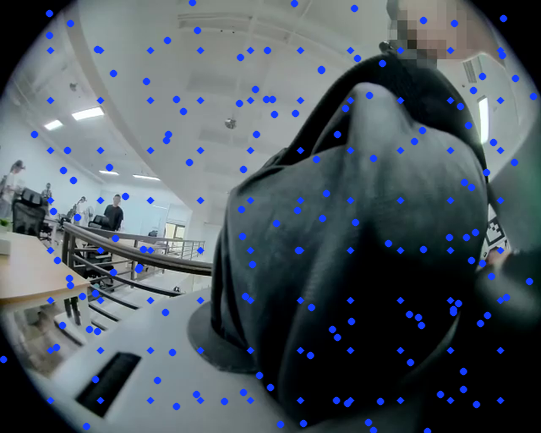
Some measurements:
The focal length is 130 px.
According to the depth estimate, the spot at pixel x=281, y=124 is 2.40 meters from the camera.
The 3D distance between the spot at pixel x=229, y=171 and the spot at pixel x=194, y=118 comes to 2.17 meters.
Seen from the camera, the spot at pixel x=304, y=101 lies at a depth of 1.81 meters.
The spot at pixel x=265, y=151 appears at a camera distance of 3.27 meters.
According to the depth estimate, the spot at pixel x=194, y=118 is 2.12 meters from the camera.
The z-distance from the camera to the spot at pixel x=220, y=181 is 4.82 meters.
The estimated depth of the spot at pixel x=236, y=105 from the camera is 1.97 meters.
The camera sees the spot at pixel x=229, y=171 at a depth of 4.20 meters.
